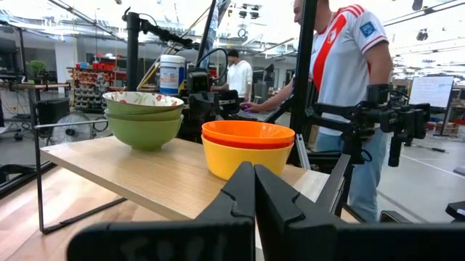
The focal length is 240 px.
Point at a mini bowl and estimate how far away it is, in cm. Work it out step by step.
Position in the image: (144, 135)
Opposite edges: (114, 134), (177, 132)
Size in pixels = √((177 − 114)² + (134 − 132)²) = 63 px
Actual size ≈ 9.4 cm
Distance = focal length × actual size / size in pixels = 240 × 9.4 / 63 = 35.8 cm
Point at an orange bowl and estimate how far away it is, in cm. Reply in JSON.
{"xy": [241, 145], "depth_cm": 24.8}
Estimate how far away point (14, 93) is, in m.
3.512
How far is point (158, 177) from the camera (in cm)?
28.5
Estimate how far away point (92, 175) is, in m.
0.284
